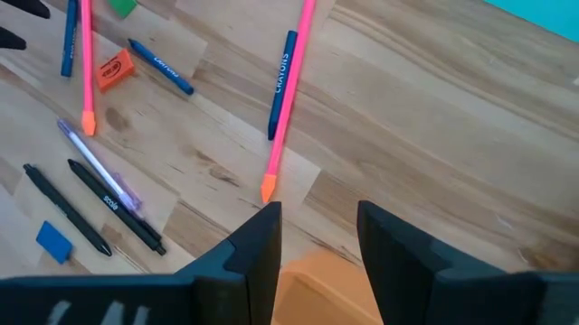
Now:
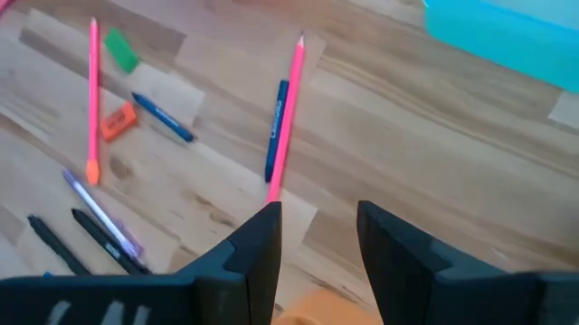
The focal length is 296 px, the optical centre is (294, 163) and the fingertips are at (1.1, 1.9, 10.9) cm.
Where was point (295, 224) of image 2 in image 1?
[297, 183]
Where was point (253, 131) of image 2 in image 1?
[257, 85]
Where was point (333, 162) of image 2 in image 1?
[340, 122]
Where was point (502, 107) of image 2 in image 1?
[524, 70]
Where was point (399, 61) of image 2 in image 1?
[417, 14]
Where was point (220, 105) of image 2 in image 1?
[222, 56]
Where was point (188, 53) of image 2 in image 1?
out of view
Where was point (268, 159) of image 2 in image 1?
[271, 116]
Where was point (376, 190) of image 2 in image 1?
[384, 152]
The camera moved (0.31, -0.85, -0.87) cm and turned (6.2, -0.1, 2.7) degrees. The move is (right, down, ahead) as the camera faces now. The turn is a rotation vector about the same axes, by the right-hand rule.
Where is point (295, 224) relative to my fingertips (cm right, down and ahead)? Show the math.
Match in image 1: (297, 183)
Lens distortion: small
Without the rotation = (297, 183) rotated by (-6.2, 0.1, -2.7) degrees = (299, 215)
Parallax in y = 215 - 224 = -9 px, too small to triangulate
Depth by eye ≈ 24.8 cm
Right of the camera = (x - centre x) × depth / focal length = (295 - 294) × 24.8 / 296 = 0.1 cm
Down from the camera = (y - centre y) × depth / focal length = (224 - 163) × 24.8 / 296 = 5.1 cm
From the fingertips = (right, down, depth) - fingertips = (0.1, 5.1, 24.8) - (1.1, 1.9, 10.9) = (-1.0, 3.2, 13.9) cm
Would the fingertips close on that exact spot? no
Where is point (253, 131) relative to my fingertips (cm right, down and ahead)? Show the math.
Match in image 1: (257, 85)
Lens distortion: small
Without the rotation = (257, 85) rotated by (-6.2, 0.1, -2.7) degrees = (256, 120)
Parallax in y = 120 - 131 = -11 px
Pixels from centre = 120 - 163 = -43 px
Depth = (focal length × move down - pixels from centre × move ahead) / parallax = (296 × (-0.85) - (-43) × (-0.87)) / (-11) = (-251.6 - 37.41) / (-11) = -289.01 / (-11) = 26.3 cm
Right of the camera = (x - centre x) × depth / focal length = (253 - 294) × 26.3 / 296 = -3.6 cm
Down from the camera = (y - centre y) × depth / focal length = (131 - 163) × 26.3 / 296 = -2.8 cm
From the fingertips = (right, down, depth) - fingertips = (-3.6, -2.8, 26.3) - (1.1, 1.9, 10.9) = (-4.7, -4.7, 15.4) cm
Would the fingertips close on that exact spot? no
